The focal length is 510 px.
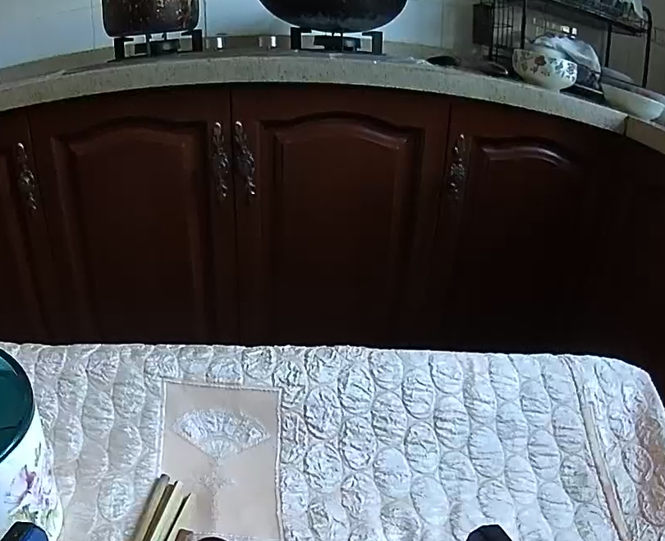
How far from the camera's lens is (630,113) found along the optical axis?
93.5cm

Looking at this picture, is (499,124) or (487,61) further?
(487,61)

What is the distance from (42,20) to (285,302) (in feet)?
3.696

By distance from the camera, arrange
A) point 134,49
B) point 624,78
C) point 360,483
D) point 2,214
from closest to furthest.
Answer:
point 360,483 → point 2,214 → point 134,49 → point 624,78

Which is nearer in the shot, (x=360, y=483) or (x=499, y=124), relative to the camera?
(x=360, y=483)

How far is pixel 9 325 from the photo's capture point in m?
1.031

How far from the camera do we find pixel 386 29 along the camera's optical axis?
4.417 feet

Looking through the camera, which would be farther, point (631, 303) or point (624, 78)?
point (624, 78)

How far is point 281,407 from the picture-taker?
408mm

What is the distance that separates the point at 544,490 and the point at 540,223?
753 millimetres

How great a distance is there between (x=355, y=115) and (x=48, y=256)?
69.1cm

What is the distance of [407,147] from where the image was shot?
3.094 ft

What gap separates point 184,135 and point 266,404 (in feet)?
2.134

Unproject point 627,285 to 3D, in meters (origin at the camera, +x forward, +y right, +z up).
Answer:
(0.935, 0.619, 0.005)

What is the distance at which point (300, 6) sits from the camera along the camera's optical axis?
988 millimetres

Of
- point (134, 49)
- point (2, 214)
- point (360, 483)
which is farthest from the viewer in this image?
point (134, 49)

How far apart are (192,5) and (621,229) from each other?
3.335ft

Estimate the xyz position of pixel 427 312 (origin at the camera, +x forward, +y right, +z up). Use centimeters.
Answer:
(110.2, 20.9, -8.5)

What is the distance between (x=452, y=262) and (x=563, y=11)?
831 mm

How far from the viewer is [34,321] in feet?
3.399

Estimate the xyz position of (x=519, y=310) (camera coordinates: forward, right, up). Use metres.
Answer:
(1.109, 0.430, -0.073)

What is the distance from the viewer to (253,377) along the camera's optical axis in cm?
41.8

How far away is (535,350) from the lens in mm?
1162
